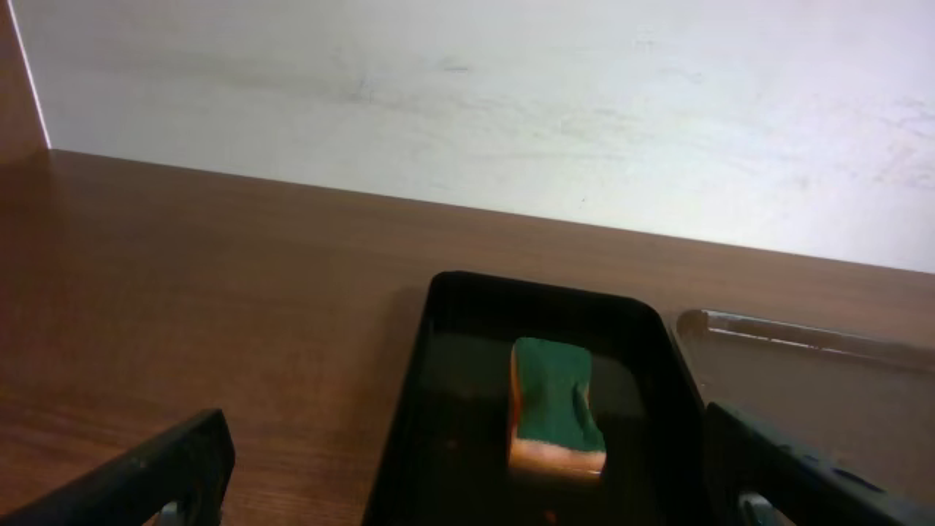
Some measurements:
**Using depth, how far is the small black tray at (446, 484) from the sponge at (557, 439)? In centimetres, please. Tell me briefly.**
Close to 7.0 centimeters.

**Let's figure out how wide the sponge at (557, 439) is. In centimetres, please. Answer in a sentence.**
It measures about 4.9 centimeters.

